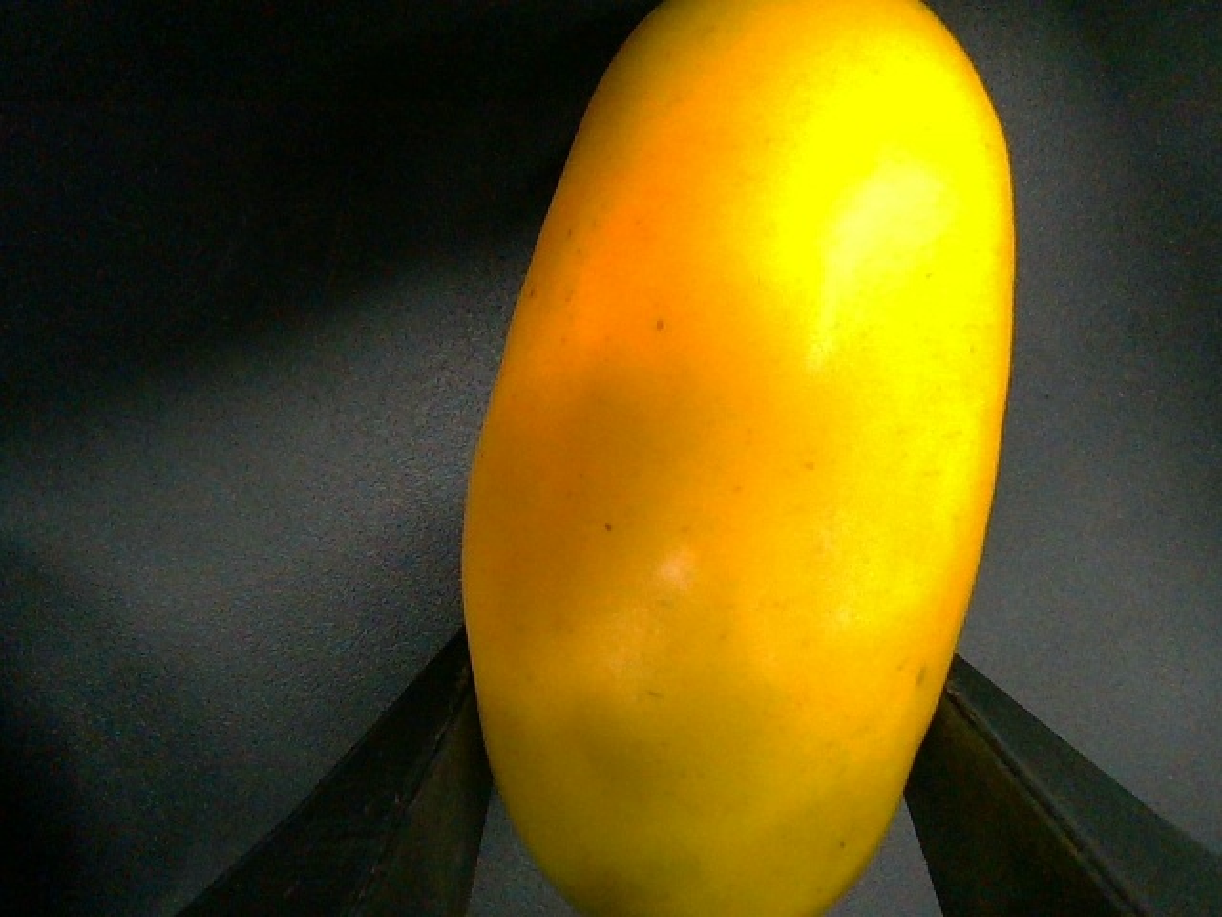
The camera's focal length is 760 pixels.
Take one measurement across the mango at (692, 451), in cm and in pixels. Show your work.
True span ≈ 4.9 cm
Endpoints: (483, 426), (993, 487)
Apparent span = √((993 - 483)² + (487 - 426)²) = 514 px
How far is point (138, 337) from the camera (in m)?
0.116
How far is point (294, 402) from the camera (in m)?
0.117
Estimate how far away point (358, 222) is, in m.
0.117
